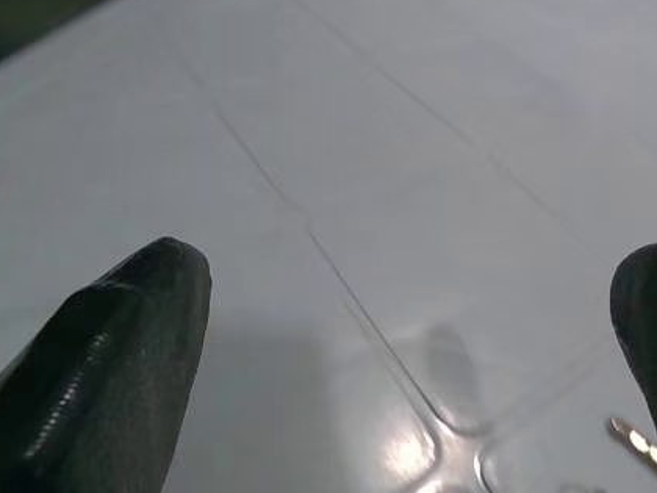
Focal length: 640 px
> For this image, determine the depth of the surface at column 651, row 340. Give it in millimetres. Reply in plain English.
The surface at column 651, row 340 appears at a camera distance of 91 millimetres.
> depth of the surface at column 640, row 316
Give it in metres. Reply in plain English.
The distance between the lens and the surface at column 640, row 316 is 0.09 metres.
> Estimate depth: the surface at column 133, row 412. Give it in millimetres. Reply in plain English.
The camera is separated from the surface at column 133, row 412 by 71 millimetres.
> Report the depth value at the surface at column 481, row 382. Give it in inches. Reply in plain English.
The distance from the camera to the surface at column 481, row 382 is 8 inches.
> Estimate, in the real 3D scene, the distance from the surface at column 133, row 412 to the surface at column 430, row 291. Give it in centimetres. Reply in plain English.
Between the surface at column 133, row 412 and the surface at column 430, row 291, the distance is 16 centimetres.
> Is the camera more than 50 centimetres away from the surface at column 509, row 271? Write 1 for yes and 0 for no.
0
